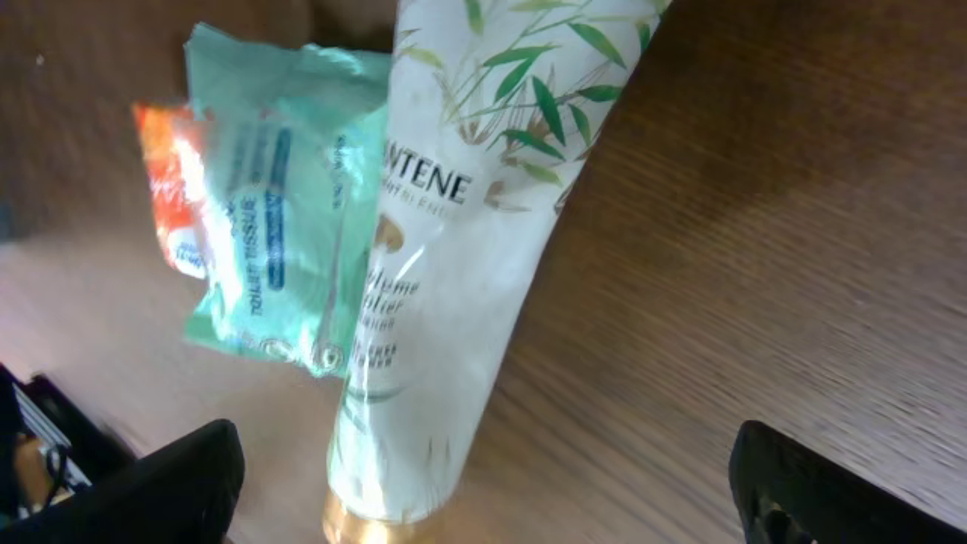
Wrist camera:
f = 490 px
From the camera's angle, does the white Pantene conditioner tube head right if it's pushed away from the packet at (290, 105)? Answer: yes
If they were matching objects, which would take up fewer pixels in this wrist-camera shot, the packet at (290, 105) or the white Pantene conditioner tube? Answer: the packet
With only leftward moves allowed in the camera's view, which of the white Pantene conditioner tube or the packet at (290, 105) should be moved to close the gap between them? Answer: the white Pantene conditioner tube
